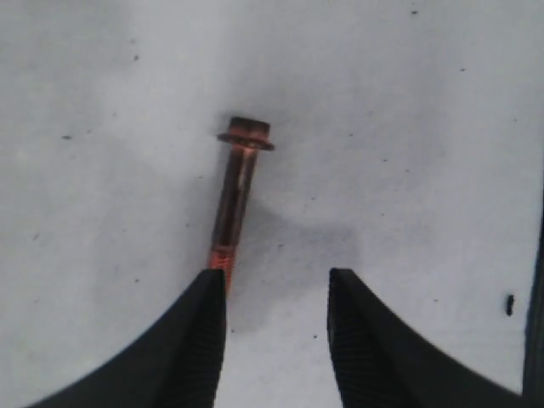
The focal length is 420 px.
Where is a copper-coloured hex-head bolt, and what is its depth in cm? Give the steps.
Location: (246, 135)
Opposite edges: (208, 261), (252, 120)
Span in pixels = √((252 - 208)² + (261 - 120)²) = 148 px
Real span ≈ 5.4 cm
Depth = focal length · real span / span in pixels = 420 · 5.4 / 148 = 15.3 cm
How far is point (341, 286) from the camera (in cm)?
10.3
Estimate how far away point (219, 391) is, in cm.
16.1
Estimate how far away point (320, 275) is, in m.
0.163
